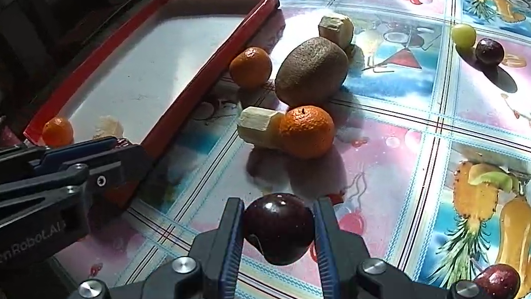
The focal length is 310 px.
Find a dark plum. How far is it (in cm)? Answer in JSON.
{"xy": [279, 234], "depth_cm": 10.3}
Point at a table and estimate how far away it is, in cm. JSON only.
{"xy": [508, 110], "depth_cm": 19.4}
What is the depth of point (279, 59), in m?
0.289
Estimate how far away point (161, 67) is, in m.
0.322
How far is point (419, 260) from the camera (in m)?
0.147
